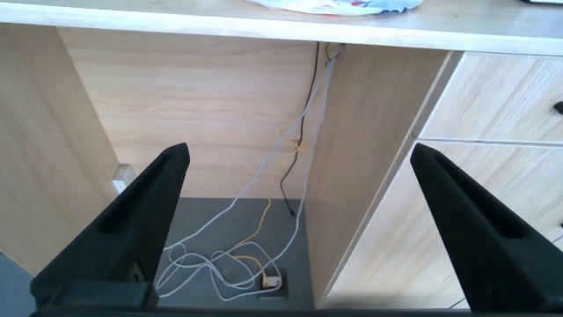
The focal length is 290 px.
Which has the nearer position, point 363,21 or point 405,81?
point 363,21

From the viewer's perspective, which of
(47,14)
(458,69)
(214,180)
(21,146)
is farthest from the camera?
(214,180)

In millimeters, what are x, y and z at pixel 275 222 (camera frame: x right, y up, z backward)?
(-35, -224, -1253)

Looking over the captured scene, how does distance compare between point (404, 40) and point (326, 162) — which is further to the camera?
point (326, 162)

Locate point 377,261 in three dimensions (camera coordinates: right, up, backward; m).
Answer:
(0.223, -0.220, -0.721)

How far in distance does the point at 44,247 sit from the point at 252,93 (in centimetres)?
68.7

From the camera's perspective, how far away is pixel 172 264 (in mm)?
1122

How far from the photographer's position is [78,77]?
87.1 centimetres

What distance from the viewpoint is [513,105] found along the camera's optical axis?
380 millimetres

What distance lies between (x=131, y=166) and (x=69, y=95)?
35.6cm

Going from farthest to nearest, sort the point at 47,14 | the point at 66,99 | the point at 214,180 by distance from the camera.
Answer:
the point at 214,180 → the point at 66,99 → the point at 47,14

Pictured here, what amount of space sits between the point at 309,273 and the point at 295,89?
678mm

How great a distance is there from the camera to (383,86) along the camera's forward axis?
21.03 inches

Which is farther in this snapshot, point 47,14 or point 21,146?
point 21,146

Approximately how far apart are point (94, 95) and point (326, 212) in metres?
0.799

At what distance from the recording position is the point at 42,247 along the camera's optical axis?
75.7 centimetres

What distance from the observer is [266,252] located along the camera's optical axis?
46.15 inches

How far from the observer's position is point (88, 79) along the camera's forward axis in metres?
0.881

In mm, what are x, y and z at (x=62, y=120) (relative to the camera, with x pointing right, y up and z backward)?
(-601, 133, -807)

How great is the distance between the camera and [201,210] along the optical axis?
126.9 cm

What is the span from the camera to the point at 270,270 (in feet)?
3.714

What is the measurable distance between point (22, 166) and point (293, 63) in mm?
710

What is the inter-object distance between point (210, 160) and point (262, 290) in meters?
0.512
